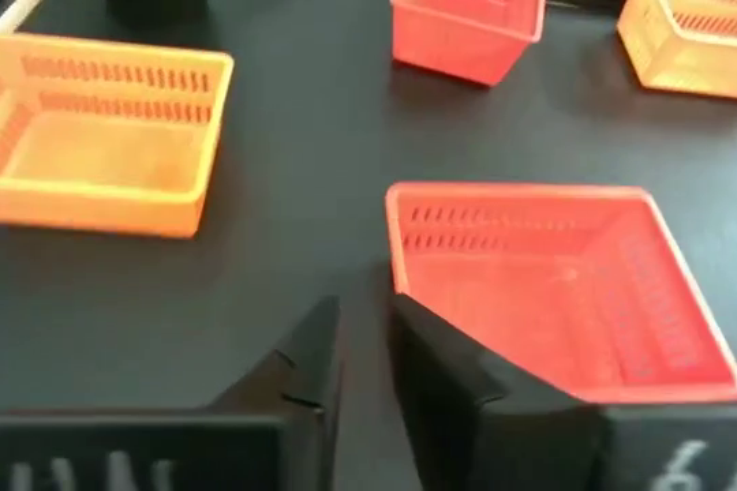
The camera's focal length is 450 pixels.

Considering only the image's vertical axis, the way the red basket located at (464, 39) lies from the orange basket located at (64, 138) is up.
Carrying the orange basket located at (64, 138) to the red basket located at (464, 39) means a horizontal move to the right in the frame.
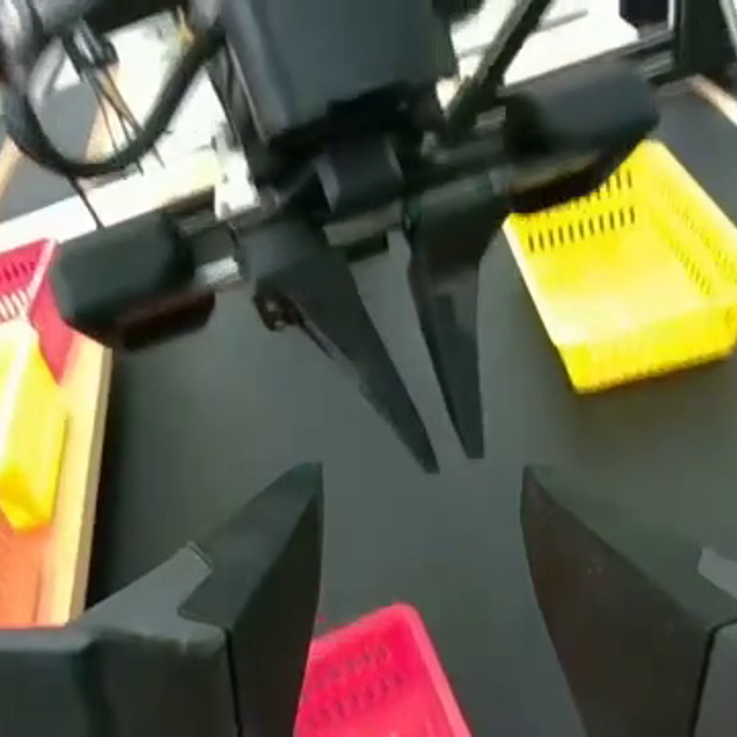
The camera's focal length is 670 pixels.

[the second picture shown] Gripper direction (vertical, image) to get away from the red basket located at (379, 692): up.
